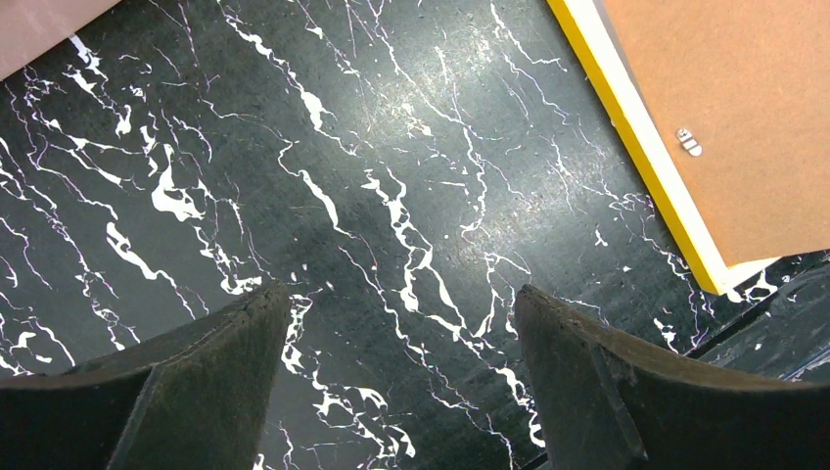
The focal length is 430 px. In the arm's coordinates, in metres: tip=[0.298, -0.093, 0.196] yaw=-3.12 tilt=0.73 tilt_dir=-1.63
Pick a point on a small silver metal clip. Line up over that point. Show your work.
Small silver metal clip: pixel (693, 147)
Spot straight below the gripper: (386, 228)
Offset right in the picture ~ 0.224 m
Offset up in the picture ~ 0.062 m
Picture right, in the arm's axes = (cos(yaw), sin(yaw)) = (cos(-3.12), sin(-3.12)) = (-1.000, -0.022)
Picture up, in the arm's axes = (-sin(yaw), cos(yaw)) = (0.022, -1.000)
Move = offset right * picture right + offset up * picture up = 0.224 * (-1.000, -0.022) + 0.062 * (0.022, -1.000) = (-0.223, -0.067) m
New position = tip + move = (0.298, -0.093) + (-0.223, -0.067) = (0.075, -0.160) m
Length of the move = sqrt((-0.223)**2 + (-0.067)**2) = 0.233 m
Already lined up (within 0.02 m)? 0.233 >= 0.02, so no
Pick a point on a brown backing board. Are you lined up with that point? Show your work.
Brown backing board: pixel (727, 58)
Spot straight below the gripper: (386, 228)
Offset right in the picture ~ 0.219 m
Offset up in the picture ~ 0.117 m
Picture right, in the arm's axes = (cos(yaw), sin(yaw)) = (cos(-3.12), sin(-3.12)) = (-1.000, -0.022)
Picture up, in the arm's axes = (-sin(yaw), cos(yaw)) = (0.022, -1.000)
Move = offset right * picture right + offset up * picture up = 0.219 * (-1.000, -0.022) + 0.117 * (0.022, -1.000) = (-0.216, -0.122) m
New position = tip + move = (0.298, -0.093) + (-0.216, -0.122) = (0.082, -0.215) m
Length of the move = sqrt((-0.216)**2 + (-0.122)**2) = 0.248 m
Lined up (within 0.02 m)? 0.248 >= 0.02, so no
